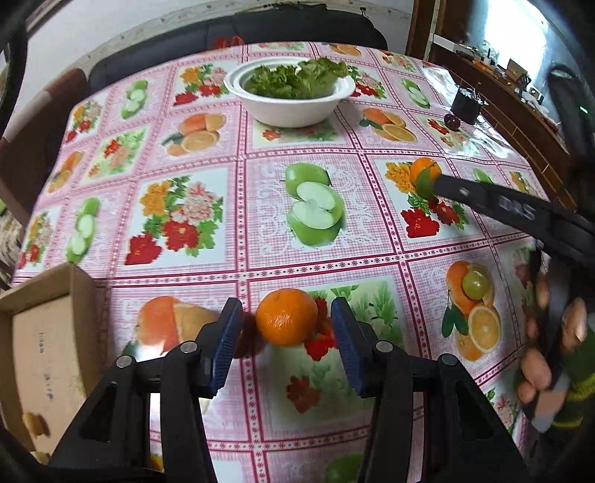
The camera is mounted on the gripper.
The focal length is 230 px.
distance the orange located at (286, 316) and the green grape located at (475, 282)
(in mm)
My estimate is 151 mm.

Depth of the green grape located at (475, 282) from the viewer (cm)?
I'd say 13.5 cm.

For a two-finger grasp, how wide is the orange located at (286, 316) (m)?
Probably around 0.036 m.

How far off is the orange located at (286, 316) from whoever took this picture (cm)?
11.7 cm, roughly.

